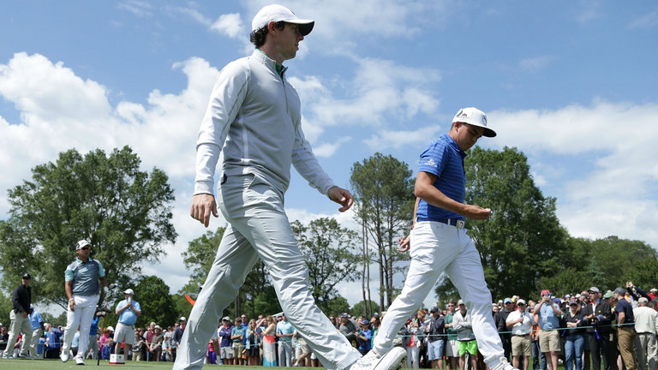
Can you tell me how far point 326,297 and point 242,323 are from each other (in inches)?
1522

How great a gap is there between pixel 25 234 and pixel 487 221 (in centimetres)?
3893

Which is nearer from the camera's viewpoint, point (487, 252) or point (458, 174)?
point (458, 174)

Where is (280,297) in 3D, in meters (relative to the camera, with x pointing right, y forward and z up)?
(-0.28, 3.37, -0.64)

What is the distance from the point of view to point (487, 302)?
5.26 m

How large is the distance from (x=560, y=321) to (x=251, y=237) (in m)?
15.1

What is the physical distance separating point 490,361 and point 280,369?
762 centimetres

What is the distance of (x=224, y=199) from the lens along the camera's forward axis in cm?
362

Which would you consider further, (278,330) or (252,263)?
(278,330)

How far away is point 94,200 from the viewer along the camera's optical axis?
47.8 m

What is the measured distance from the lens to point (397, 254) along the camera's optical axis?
55125 millimetres

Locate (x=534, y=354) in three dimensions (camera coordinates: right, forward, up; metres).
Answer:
(6.68, 19.16, -5.50)

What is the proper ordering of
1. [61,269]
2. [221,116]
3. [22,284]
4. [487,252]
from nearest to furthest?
1. [221,116]
2. [22,284]
3. [61,269]
4. [487,252]

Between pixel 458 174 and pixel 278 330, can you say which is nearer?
pixel 458 174

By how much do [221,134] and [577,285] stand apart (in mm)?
51709

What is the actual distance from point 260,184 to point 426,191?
1.93m

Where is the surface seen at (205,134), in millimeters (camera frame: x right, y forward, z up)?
(-732, 3482, 301)

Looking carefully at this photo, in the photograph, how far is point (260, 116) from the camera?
3.67m

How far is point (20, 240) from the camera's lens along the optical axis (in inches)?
1806

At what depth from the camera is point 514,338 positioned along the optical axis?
16969 millimetres

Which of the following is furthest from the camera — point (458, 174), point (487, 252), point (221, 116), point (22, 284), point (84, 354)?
point (487, 252)

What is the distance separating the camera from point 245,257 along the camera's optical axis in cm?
384

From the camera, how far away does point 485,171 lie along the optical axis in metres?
55.8
